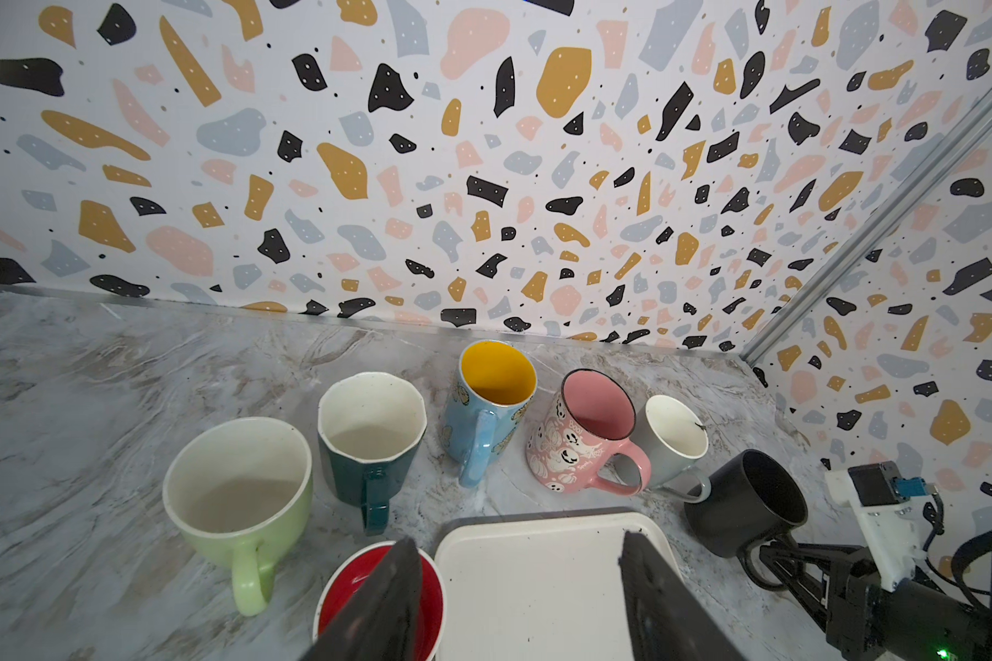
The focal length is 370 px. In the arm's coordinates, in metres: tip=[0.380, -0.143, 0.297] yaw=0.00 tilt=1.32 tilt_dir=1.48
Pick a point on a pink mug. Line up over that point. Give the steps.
Pink mug: at (560, 446)
Where the gripper would land: below the picture
Offset right in the picture ~ 0.116 m
Offset up in the picture ~ 0.191 m
Picture right, in the arm's axes = (cos(yaw), sin(yaw)) = (cos(0.00), sin(0.00)) = (1.000, 0.000)
Picture up, in the arm's axes = (-sin(yaw), cos(yaw)) = (0.000, 1.000)
Move = offset right * picture right + offset up * picture up = 0.116 * (1.000, 0.000) + 0.191 * (0.000, 1.000) = (0.116, 0.191) m
New position = tip + move = (0.380, -0.143) + (0.116, 0.191) = (0.496, 0.048) m
Length of the move = sqrt(0.116**2 + 0.191**2) = 0.223 m
Lined up already (within 0.02 m)? 0.223 >= 0.02, so no
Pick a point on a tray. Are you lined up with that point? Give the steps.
Tray: at (534, 593)
Where the gripper would land: below the picture
Offset right in the picture ~ 0.111 m
Offset up in the picture ~ 0.084 m
Picture right, in the arm's axes = (cos(yaw), sin(yaw)) = (cos(0.00), sin(0.00)) = (1.000, 0.000)
Picture up, in the arm's axes = (-sin(yaw), cos(yaw)) = (0.000, 1.000)
Move = offset right * picture right + offset up * picture up = 0.111 * (1.000, 0.000) + 0.084 * (0.000, 1.000) = (0.111, 0.084) m
New position = tip + move = (0.380, -0.143) + (0.111, 0.084) = (0.491, -0.059) m
Length of the move = sqrt(0.111**2 + 0.084**2) = 0.139 m
Lined up (within 0.02 m)? 0.139 >= 0.02, so no
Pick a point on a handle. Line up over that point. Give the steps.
Handle: at (475, 462)
Where the gripper would land: below the picture
Offset right in the picture ~ 0.026 m
Offset up in the picture ~ 0.152 m
Picture right, in the arm's axes = (cos(yaw), sin(yaw)) = (cos(0.00), sin(0.00)) = (1.000, 0.000)
Picture up, in the arm's axes = (-sin(yaw), cos(yaw)) = (0.000, 1.000)
Move = offset right * picture right + offset up * picture up = 0.026 * (1.000, 0.000) + 0.152 * (0.000, 1.000) = (0.026, 0.152) m
New position = tip + move = (0.380, -0.143) + (0.026, 0.152) = (0.406, 0.009) m
Length of the move = sqrt(0.026**2 + 0.152**2) = 0.154 m
Lined up already (within 0.02 m)? 0.154 >= 0.02, so no
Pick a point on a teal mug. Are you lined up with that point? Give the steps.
Teal mug: at (372, 407)
Where the gripper would land: below the picture
Offset right in the picture ~ -0.074 m
Offset up in the picture ~ 0.188 m
Picture right, in the arm's axes = (cos(yaw), sin(yaw)) = (cos(0.00), sin(0.00)) = (1.000, 0.000)
Picture up, in the arm's axes = (-sin(yaw), cos(yaw)) = (0.000, 1.000)
Move = offset right * picture right + offset up * picture up = -0.074 * (1.000, 0.000) + 0.188 * (0.000, 1.000) = (-0.074, 0.188) m
New position = tip + move = (0.380, -0.143) + (-0.074, 0.188) = (0.306, 0.045) m
Length of the move = sqrt((-0.074)**2 + 0.188**2) = 0.202 m
Lined up (within 0.02 m)? 0.202 >= 0.02, so no
